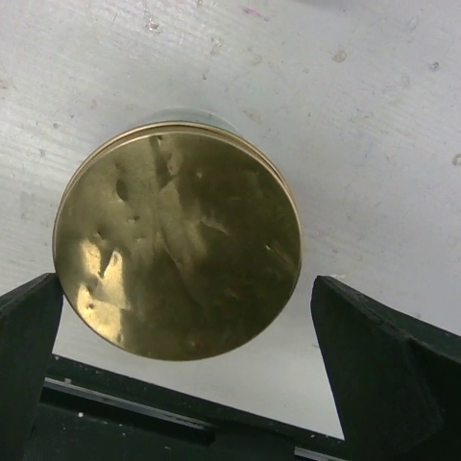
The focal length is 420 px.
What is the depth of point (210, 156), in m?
0.12
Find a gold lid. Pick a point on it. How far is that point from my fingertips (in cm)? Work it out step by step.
Where the fingertips would meet: at (185, 281), depth ≈ 14.9 cm
Gold lid: at (178, 234), depth ≈ 13.2 cm
Forward = object depth - fingertip depth = 13.2 - 14.9 = -1.7 cm
Right of the fingertips ≈ -0.2 cm
Down from the fingertips ≈ -1.7 cm
Total distance = √(forward² + right² + down²) = √((-1.7)² + (-0.2)² + (-1.7)²) = 2.4 cm
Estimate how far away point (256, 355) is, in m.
0.23
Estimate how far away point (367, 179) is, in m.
0.20
